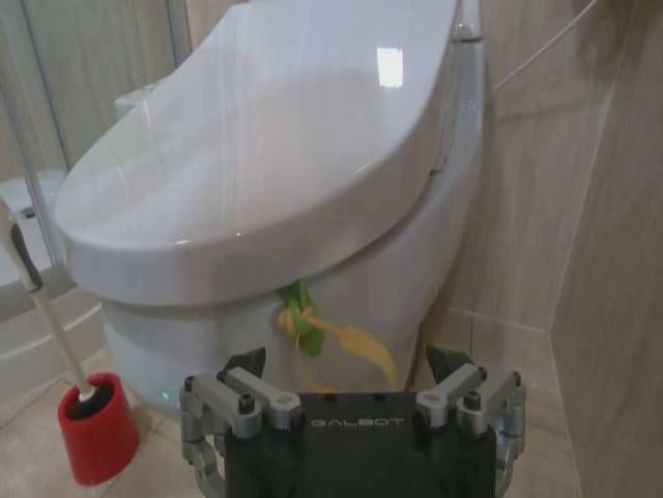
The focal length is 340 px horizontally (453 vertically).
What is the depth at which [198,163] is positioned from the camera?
30.6 cm

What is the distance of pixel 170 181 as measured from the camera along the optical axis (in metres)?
0.289

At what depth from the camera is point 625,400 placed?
0.494 metres

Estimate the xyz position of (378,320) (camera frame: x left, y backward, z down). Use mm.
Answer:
(-45, -332, 51)

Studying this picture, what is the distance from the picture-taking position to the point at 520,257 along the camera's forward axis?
81.5 cm

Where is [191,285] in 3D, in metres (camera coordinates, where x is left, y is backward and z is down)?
(0.098, -0.230, 0.018)

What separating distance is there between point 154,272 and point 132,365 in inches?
3.08

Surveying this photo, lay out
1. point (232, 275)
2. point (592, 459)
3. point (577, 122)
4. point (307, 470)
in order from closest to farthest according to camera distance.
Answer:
point (307, 470), point (232, 275), point (592, 459), point (577, 122)

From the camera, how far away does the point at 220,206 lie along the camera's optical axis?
25.1cm

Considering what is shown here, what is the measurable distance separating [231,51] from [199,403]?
429 mm

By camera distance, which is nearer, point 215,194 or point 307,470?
point 307,470

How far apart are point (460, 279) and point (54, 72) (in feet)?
3.338

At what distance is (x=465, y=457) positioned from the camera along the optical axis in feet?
0.375

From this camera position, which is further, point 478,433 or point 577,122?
point 577,122

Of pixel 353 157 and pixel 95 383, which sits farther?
pixel 95 383

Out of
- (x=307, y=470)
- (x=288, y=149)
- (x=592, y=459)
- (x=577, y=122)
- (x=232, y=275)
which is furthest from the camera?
(x=577, y=122)

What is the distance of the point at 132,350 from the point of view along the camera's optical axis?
258 millimetres

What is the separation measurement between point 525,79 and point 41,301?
0.960m

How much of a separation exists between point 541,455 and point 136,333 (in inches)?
26.97

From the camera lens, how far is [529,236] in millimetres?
794

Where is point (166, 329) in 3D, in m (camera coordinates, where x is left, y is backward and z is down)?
(0.121, -0.241, 0.042)

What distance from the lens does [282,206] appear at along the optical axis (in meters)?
0.244

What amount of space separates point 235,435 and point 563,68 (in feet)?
2.733
